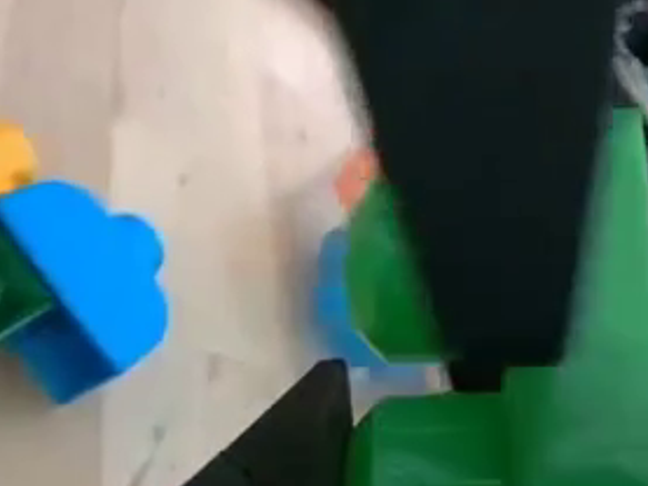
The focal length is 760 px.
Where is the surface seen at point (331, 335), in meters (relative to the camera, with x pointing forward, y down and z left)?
(0.373, 0.046, -0.005)

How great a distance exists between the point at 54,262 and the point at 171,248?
9.0 cm

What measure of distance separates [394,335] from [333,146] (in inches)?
15.26

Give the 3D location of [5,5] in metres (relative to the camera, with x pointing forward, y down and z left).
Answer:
(0.316, -0.092, 0.122)

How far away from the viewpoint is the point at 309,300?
1.263 ft

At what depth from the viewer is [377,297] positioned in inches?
3.74

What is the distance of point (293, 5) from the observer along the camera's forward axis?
20.29 inches

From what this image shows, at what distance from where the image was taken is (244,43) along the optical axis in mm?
446

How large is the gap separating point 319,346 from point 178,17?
0.18 metres

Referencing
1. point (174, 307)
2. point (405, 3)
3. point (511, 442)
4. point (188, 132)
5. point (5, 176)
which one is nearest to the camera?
point (405, 3)

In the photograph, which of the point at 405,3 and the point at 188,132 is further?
the point at 188,132

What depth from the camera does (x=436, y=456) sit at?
0.267 ft

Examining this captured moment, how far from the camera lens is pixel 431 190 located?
0.06m

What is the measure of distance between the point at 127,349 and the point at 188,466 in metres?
0.06

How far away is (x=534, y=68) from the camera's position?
55 mm

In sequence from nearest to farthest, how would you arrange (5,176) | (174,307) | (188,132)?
(5,176) < (174,307) < (188,132)

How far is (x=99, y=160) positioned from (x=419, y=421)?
0.852 feet

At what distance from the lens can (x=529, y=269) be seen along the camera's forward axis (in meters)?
0.06

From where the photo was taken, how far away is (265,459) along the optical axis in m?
0.07

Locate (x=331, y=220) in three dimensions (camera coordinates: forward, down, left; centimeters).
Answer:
(40.5, -1.2, -0.5)

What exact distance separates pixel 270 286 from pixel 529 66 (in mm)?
317

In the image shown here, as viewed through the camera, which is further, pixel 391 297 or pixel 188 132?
pixel 188 132

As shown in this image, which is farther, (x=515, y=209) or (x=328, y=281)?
(x=328, y=281)
